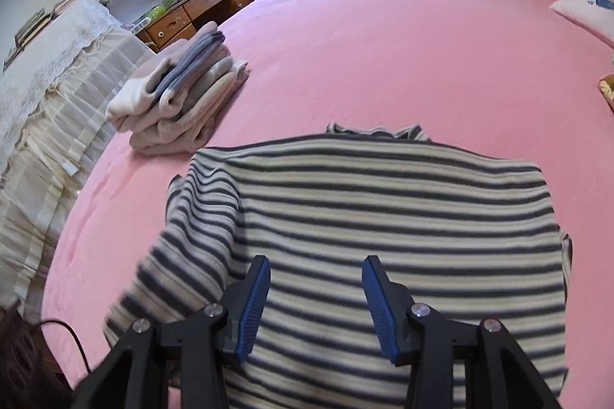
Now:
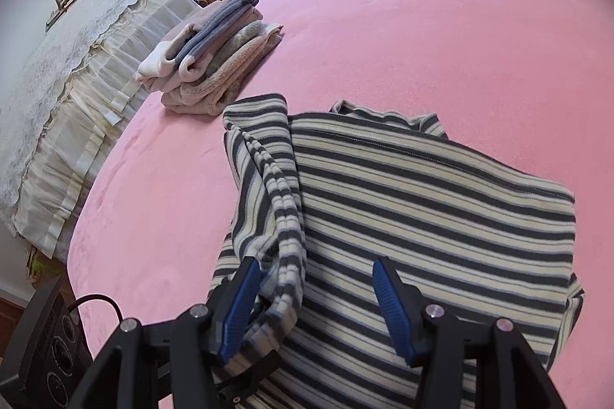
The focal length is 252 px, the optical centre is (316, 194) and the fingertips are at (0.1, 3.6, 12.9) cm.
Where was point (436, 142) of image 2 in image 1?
[423, 145]
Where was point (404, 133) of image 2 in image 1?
[393, 142]
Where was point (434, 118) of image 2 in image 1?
[418, 127]
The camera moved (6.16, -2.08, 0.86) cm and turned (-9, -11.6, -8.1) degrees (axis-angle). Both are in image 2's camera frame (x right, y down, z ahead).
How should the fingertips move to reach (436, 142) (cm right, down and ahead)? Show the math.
Match in image 1: (423, 145)
Lens distortion: large, but it mostly cancels out here
Without the rotation = (423, 145) rotated by (9, 11.6, 8.1) degrees = (507, 116)
Parallax in x = 507 − 436 = 71 px
Pixels from centre = 507 − 316 = 191 px
Depth = (focal length × move right − pixels from centre × move ahead) ÷ parallax = (252 × 6.16 − 191 × 0.86) ÷ 71 = (1552.32 − 164.26) ÷ 71 = 1388.06 ÷ 71 = 19.6 cm
Right of the camera ≈ 10.4 cm
Down from the camera ≈ -4.5 cm
From the fingertips = (right, down, depth) − fingertips = (10.4, -4.5, 19.6) − (0.1, 3.6, 12.9) = (10.3, -8.1, 6.7) cm
Between the fingers? no
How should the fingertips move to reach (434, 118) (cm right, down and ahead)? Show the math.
Match in image 1: (418, 127)
Lens distortion: large, but it mostly cancels out here
Without the rotation = (418, 127) rotated by (9, 11.6, 8.1) degrees = (505, 93)
Parallax in x = 505 − 434 = 71 px
Pixels from centre = 505 − 316 = 189 px
Depth = (focal length × move right − pixels from centre × move ahead) ÷ parallax = (252 × 6.16 − 189 × 0.86) ÷ 71 = (1552.32 − 162.54) ÷ 71 = 1389.78 ÷ 71 = 19.6 cm
Right of the camera ≈ 10.4 cm
Down from the camera ≈ -6.7 cm
From the fingertips = (right, down, depth) − fingertips = (10.4, -6.7, 19.6) − (0.1, 3.6, 12.9) = (10.3, -10.3, 6.7) cm
Between the fingers? no
